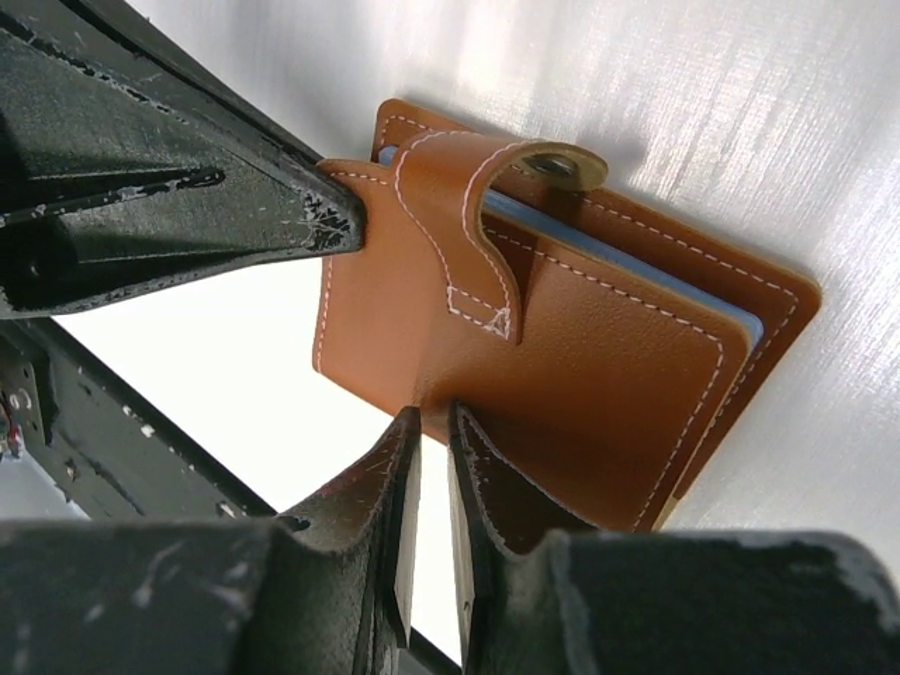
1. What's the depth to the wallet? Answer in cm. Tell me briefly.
Estimated at 10.8 centimetres.
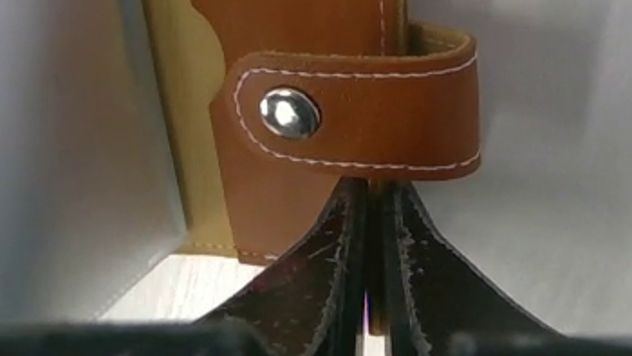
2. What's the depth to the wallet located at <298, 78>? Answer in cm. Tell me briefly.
Estimated at 11.8 centimetres.
